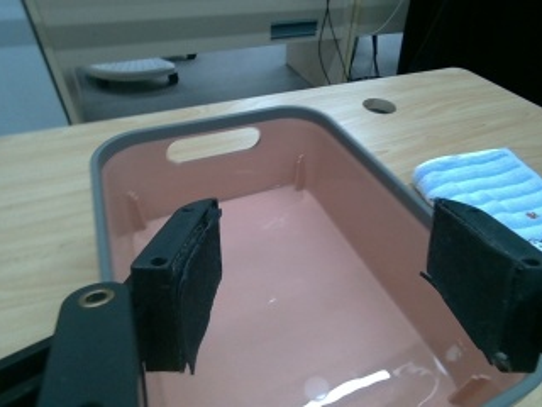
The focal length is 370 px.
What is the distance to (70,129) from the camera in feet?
1.502

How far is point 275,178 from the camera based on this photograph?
0.365 meters

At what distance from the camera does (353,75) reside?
72.98 inches

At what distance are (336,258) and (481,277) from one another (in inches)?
9.24

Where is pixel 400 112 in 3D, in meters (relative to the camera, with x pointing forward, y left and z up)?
(0.518, -0.186, 0.130)

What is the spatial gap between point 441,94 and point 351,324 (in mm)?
456

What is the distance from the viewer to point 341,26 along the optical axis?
152.6 centimetres

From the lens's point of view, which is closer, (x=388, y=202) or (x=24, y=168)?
(x=388, y=202)

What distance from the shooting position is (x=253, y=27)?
4.645ft

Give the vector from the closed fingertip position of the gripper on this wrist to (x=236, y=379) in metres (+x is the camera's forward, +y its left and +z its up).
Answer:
(0.121, 0.036, -0.104)

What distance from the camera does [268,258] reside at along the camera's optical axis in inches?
12.12

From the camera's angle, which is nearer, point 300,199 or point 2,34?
point 300,199

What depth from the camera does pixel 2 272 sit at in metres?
0.295

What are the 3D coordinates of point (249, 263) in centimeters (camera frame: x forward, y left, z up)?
(30.4, 1.7, -4.9)

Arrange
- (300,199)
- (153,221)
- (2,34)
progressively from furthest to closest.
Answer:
(2,34)
(300,199)
(153,221)

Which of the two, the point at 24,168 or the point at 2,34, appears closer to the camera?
the point at 24,168

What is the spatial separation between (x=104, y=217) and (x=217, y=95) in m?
1.654

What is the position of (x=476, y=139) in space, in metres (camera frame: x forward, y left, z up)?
(0.469, -0.270, 0.083)

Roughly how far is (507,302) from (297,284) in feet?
0.742

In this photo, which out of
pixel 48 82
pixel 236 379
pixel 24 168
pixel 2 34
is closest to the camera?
pixel 236 379

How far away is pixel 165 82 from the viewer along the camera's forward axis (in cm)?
187.5

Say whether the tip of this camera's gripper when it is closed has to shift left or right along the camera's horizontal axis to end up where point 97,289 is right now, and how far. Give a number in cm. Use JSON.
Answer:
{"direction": "left", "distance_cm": 4.6}

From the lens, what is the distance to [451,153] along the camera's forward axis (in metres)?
0.444

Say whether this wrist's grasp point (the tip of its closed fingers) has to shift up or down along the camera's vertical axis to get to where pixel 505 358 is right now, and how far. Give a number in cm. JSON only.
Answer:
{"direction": "down", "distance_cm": 2.3}

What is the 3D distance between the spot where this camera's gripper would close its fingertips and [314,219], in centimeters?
23.0

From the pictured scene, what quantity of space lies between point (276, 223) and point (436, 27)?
4.247 feet

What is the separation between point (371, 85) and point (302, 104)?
13.7cm
